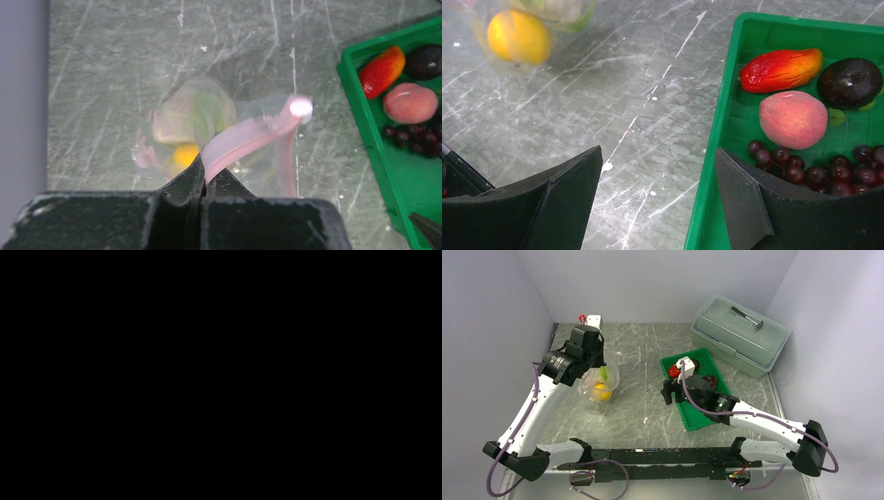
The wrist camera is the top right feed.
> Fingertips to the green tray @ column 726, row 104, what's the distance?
I'd put it at 154 mm.
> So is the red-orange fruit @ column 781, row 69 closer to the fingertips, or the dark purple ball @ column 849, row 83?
It would be the red-orange fruit.
